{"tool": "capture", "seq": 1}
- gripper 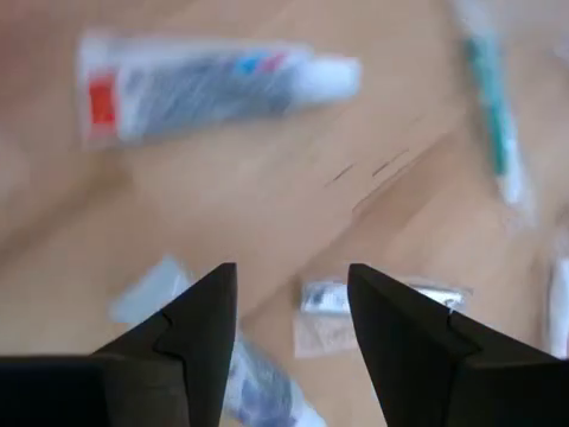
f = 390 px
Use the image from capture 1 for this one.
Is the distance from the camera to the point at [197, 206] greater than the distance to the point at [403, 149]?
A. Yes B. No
B.
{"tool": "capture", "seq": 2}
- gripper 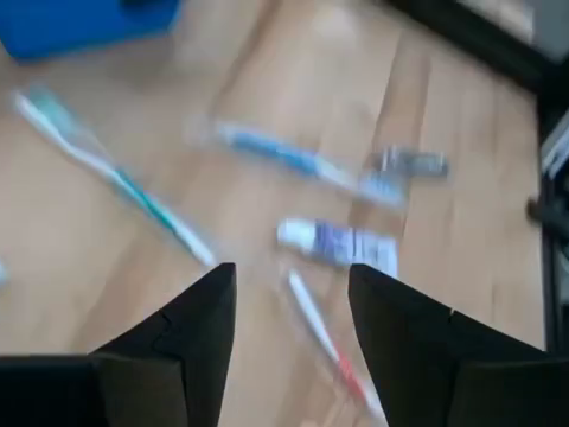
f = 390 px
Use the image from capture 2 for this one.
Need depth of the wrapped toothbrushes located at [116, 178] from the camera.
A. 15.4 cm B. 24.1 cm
B.
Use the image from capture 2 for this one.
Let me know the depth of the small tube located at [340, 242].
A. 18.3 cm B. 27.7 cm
B.
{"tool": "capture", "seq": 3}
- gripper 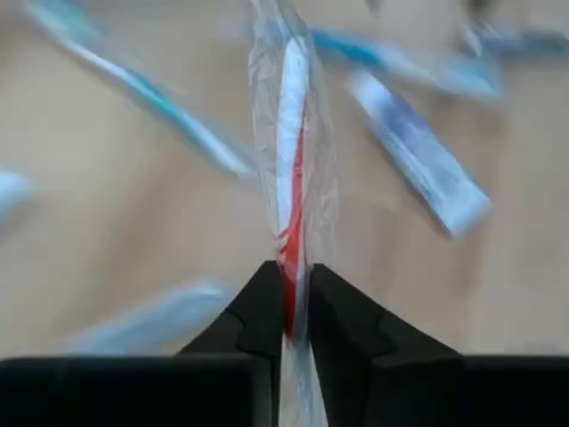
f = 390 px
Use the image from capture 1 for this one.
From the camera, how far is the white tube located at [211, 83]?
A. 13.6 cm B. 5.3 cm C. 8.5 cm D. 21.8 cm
A.
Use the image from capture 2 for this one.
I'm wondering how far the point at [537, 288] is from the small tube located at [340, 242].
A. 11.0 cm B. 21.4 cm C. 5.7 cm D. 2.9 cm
B.
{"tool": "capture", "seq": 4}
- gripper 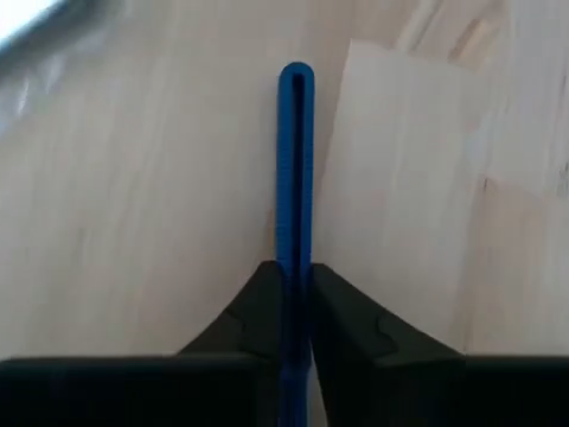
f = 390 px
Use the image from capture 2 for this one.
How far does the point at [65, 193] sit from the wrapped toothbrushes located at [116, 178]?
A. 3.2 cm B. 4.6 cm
A.
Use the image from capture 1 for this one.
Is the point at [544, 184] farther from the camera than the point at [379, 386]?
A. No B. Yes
B.
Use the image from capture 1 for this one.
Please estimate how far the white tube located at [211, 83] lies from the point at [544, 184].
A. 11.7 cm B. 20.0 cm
B.
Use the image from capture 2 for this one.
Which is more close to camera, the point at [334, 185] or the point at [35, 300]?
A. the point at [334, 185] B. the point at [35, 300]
B.
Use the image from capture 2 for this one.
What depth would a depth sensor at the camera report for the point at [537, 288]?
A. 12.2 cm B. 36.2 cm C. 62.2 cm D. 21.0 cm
B.
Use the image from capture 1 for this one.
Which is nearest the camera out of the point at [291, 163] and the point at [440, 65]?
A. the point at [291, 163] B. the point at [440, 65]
A.
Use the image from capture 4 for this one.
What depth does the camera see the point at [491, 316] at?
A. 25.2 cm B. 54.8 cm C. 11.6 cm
C.
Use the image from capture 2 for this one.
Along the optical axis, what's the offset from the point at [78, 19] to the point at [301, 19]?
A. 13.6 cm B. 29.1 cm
A.
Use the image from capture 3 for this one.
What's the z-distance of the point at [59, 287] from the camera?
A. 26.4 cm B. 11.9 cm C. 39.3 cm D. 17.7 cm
D.
